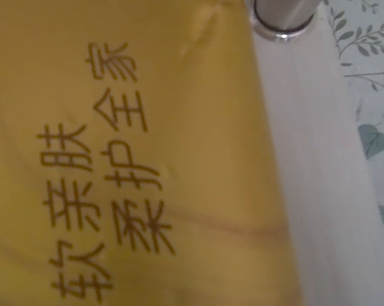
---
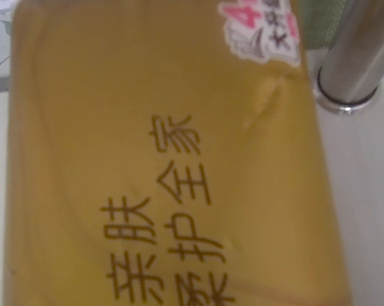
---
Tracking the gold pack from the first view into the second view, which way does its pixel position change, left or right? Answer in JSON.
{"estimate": "right"}

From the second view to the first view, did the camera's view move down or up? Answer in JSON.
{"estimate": "down"}

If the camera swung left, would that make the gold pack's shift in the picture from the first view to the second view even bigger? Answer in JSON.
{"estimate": "yes"}

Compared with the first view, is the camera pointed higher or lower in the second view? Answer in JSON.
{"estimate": "higher"}

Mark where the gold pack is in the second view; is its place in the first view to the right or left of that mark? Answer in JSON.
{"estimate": "left"}

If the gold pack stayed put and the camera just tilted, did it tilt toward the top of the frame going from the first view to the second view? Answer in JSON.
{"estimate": "yes"}

